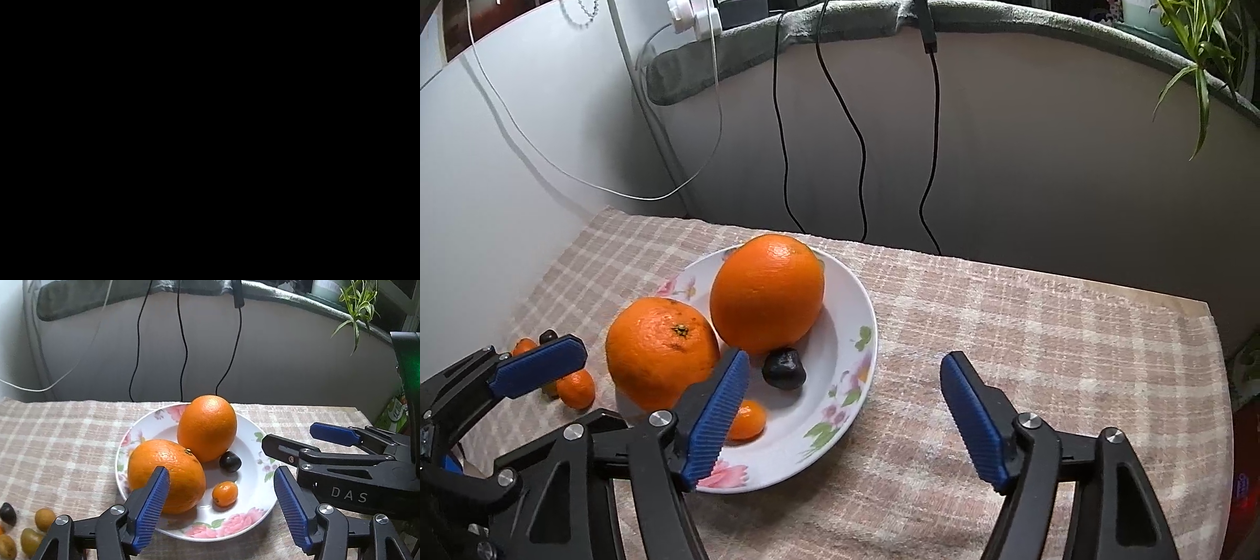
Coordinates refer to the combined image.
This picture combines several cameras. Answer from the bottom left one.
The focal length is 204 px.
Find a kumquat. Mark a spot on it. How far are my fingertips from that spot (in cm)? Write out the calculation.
Where the fingertips would meet: pixel (221, 470), depth ≈ 13.1 cm
Kumquat: pixel (225, 494), depth ≈ 19.0 cm
Forward = object depth - fingertip depth = 19.0 - 13.1 = 5.9 cm
Right of the fingertips ≈ 0.3 cm
Down from the fingertips ≈ 4.1 cm
Distance = √(forward² + right² + down²) = √(5.9² + 0.3² + 4.1²) = 7.2 cm
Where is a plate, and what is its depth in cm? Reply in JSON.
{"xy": [253, 523], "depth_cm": 16.1}
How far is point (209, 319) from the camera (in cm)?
36.6
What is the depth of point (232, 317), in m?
0.369
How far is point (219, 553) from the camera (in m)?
0.162
